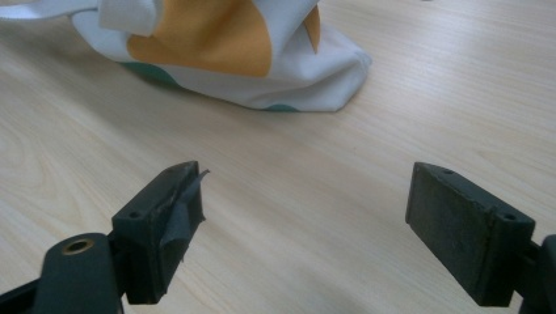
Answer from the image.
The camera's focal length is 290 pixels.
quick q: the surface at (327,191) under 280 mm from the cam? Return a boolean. True
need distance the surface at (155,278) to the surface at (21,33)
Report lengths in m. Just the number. 0.428
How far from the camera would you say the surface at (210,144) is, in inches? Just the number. 8.2
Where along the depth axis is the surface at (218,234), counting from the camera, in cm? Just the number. 16.2
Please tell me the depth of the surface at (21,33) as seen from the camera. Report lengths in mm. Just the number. 340
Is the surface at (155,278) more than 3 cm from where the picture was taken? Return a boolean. True
